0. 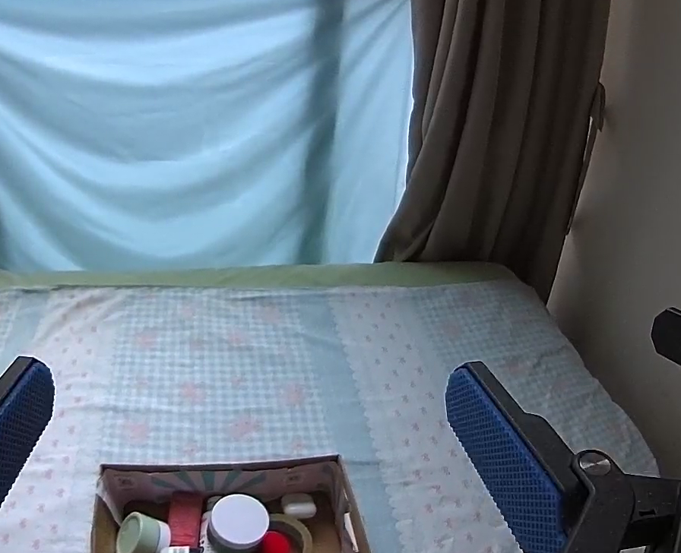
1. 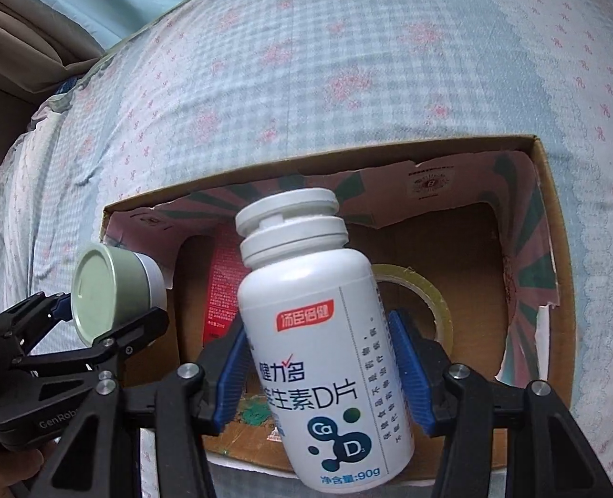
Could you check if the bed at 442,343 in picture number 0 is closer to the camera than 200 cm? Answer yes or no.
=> yes
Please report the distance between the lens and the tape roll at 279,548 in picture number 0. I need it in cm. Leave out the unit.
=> 52.2
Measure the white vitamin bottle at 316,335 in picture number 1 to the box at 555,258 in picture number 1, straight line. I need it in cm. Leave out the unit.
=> 11.6
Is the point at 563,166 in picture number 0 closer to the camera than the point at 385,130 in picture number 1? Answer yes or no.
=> no
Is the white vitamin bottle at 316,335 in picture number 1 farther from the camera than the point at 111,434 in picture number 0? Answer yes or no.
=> no
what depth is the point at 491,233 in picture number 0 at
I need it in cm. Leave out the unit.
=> 118.2
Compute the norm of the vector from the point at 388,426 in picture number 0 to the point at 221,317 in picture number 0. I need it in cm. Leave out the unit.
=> 38.9
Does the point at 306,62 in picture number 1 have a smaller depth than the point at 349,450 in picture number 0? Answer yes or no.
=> yes
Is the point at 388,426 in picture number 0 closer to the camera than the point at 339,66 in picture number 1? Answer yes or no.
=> no
